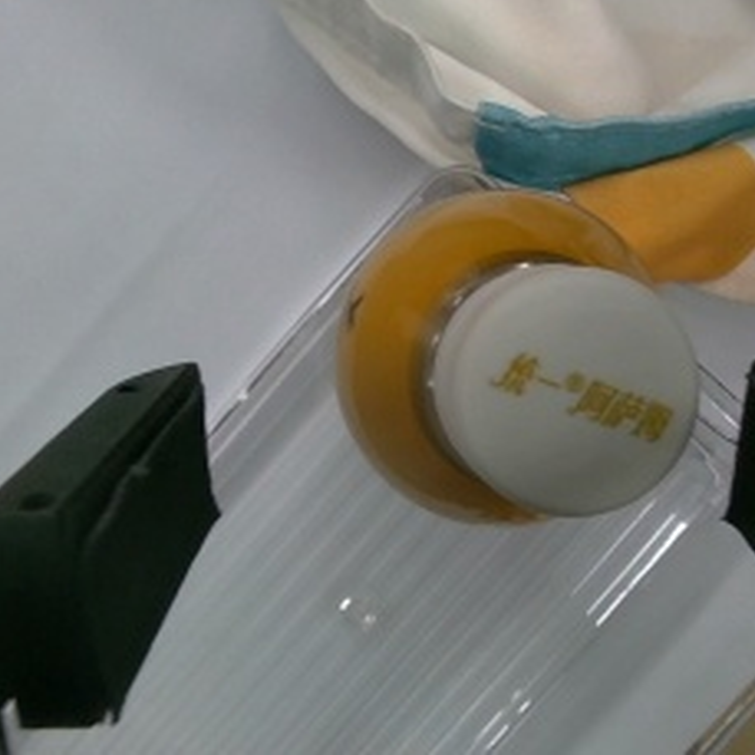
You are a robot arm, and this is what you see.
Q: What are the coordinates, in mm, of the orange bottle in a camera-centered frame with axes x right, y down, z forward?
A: 6, -1, 85
